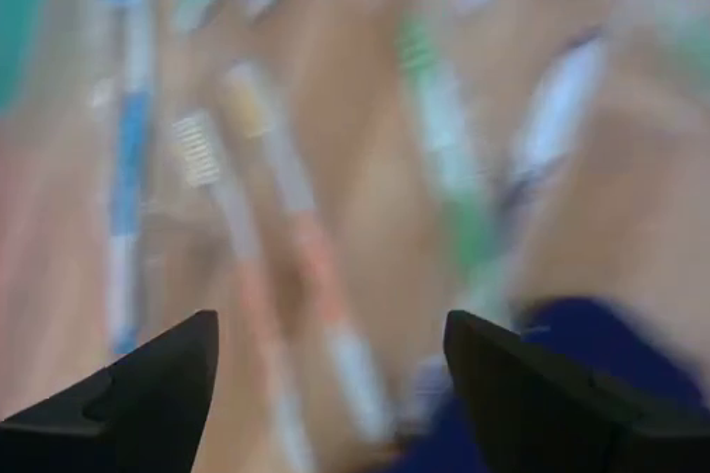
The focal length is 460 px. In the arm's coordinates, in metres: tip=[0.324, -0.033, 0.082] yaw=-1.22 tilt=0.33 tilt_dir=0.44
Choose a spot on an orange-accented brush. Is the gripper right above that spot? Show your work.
Orange-accented brush: pixel (317, 258)
Where the gripper would land: (328, 290)
Error right in the picture ≈ -0.006 m
Error up in the picture ≈ 0.014 m
Picture right, in the arm's axes = (cos(yaw), sin(yaw)) = (cos(-1.22), sin(-1.22)) = (0.344, -0.939)
Picture up, in the arm's axes = (-sin(yaw), cos(yaw)) = (0.939, 0.344)
Move = error right * picture right + error up * picture up = -0.006 * (0.344, -0.939) + 0.014 * (0.939, 0.344) = (0.011, 0.010) m
Target = tip + move = (0.324, -0.033) + (0.011, 0.010) = (0.335, -0.023) m
Length of the move = sqrt(0.011^2 + 0.010^2) = 0.015 m
Lined up (within 0.02 m)? 0.015 < 0.02, so yes
